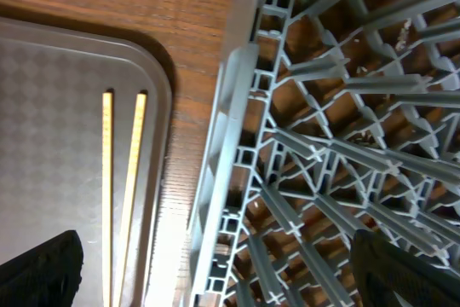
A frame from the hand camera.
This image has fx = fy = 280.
<question>find the forward offset of the dark brown serving tray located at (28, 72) from the fingertips along the tool axis</question>
<answer>0.171 m ahead.</answer>
<question>Relative to where the hand is now, is the dark brown serving tray left or right?</question>
<answer>Confirmed: left.</answer>
